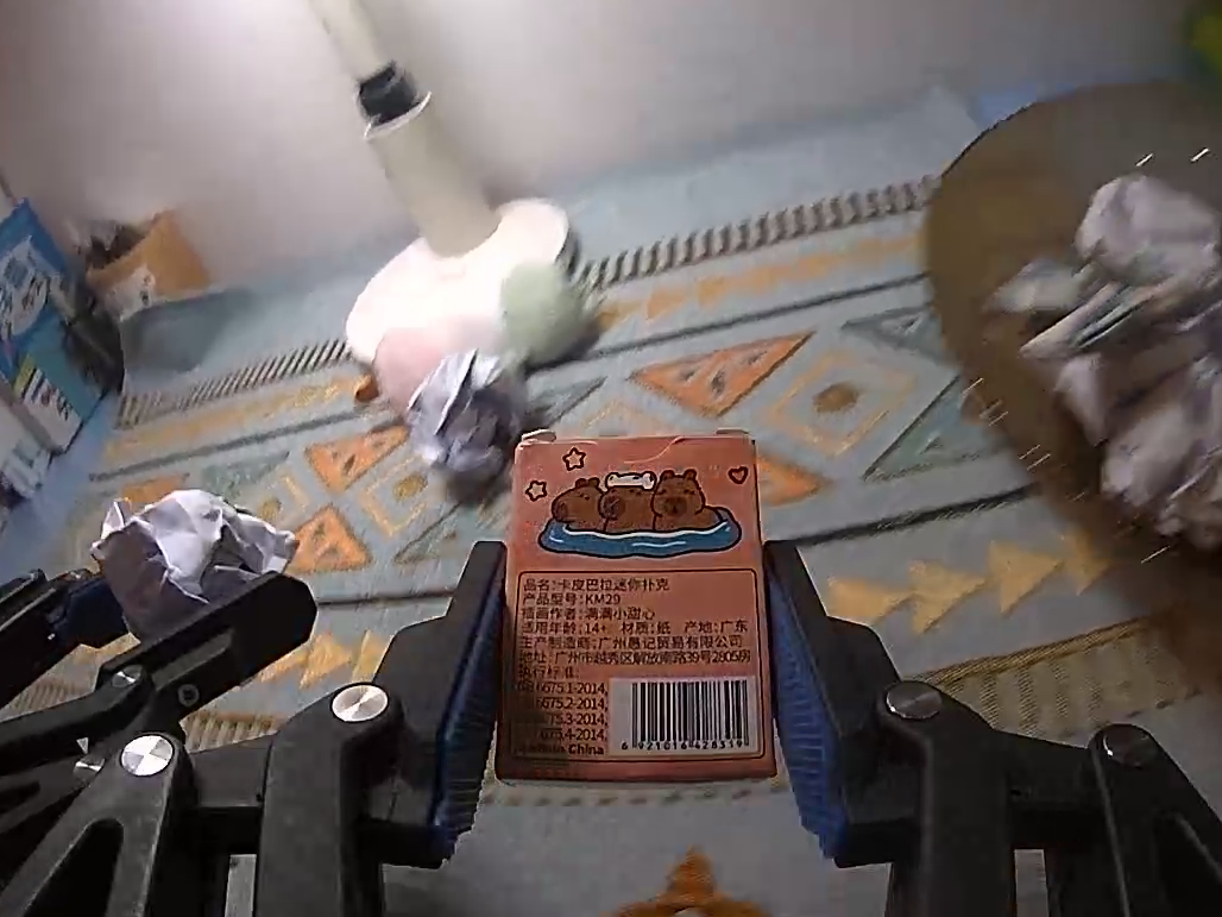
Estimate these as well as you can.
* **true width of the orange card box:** 0.039 m
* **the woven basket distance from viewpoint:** 0.240 m
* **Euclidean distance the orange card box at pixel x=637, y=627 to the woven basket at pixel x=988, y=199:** 0.216 m
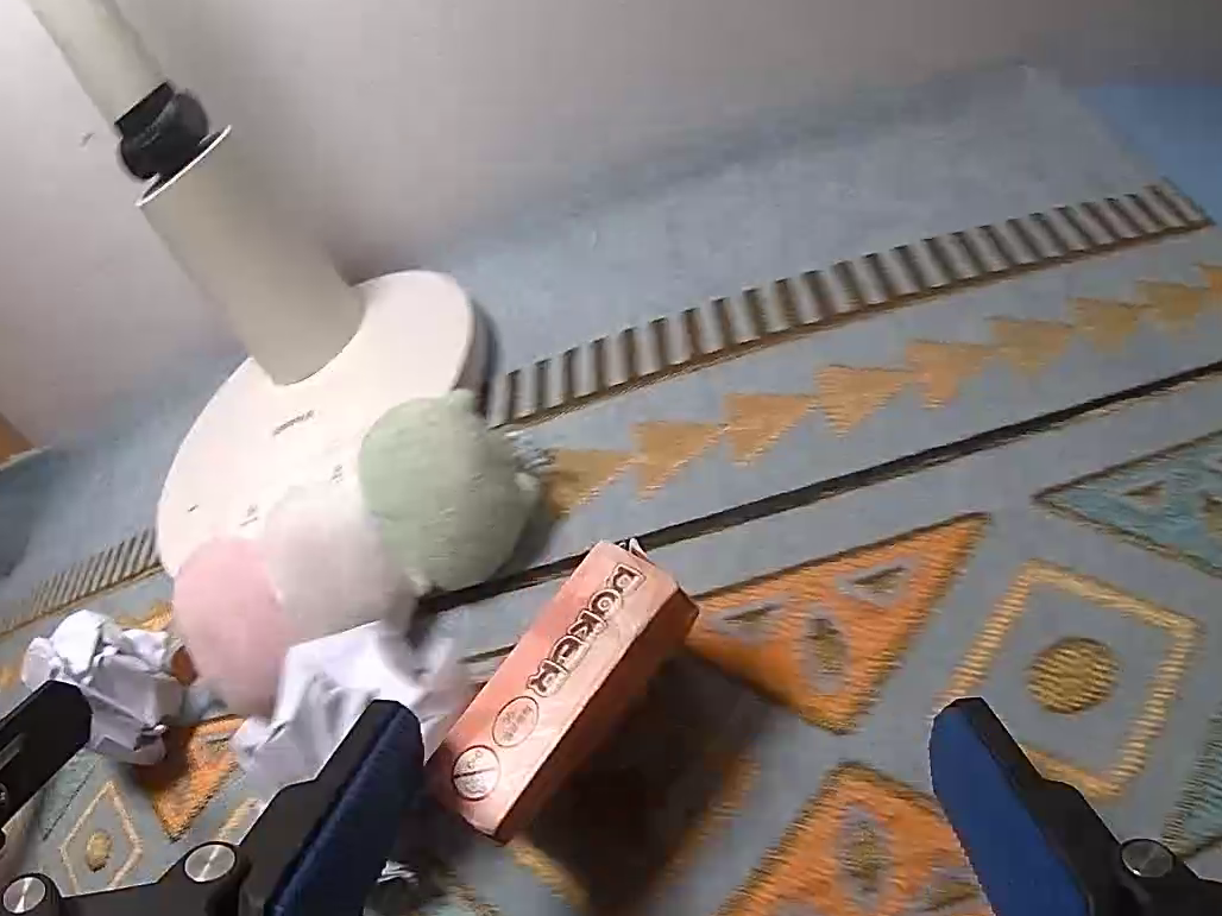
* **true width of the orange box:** 0.023 m
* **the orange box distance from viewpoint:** 0.121 m
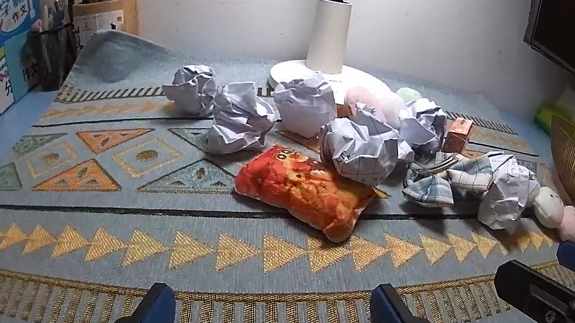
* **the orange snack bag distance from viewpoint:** 0.181 m
